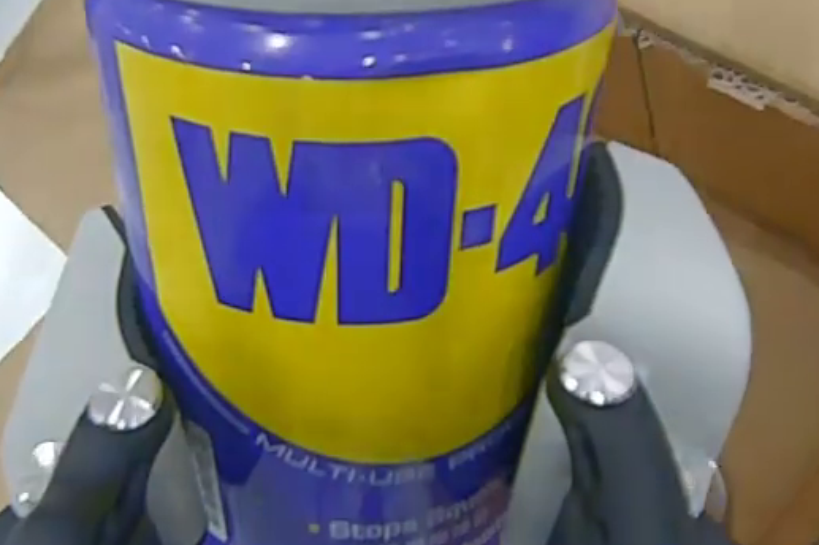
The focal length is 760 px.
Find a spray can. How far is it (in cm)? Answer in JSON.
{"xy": [349, 10], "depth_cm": 7.1}
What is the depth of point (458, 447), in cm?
10.0
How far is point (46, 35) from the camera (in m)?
0.392
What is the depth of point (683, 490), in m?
0.075
